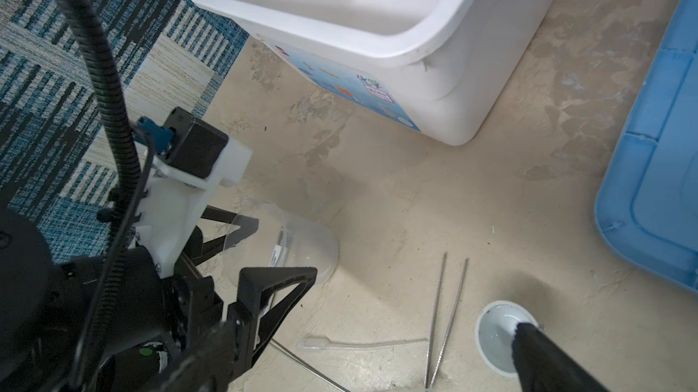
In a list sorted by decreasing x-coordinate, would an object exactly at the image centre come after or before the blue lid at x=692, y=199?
After
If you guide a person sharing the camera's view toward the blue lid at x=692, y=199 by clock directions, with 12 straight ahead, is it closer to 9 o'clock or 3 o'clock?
3 o'clock
